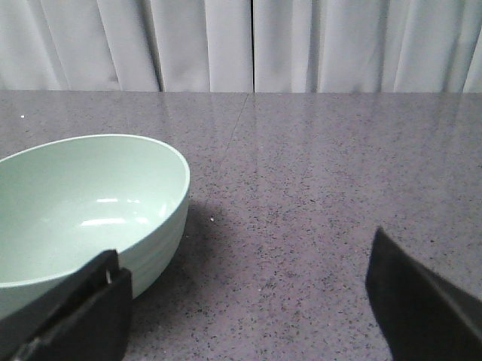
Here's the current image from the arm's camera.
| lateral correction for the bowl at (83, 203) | Left |
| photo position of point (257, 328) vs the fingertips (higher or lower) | Lower |
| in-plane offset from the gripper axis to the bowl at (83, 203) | 17 centimeters to the left and 10 centimeters down |
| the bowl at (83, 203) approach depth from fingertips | 25 centimeters |
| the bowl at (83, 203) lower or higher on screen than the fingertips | Higher |
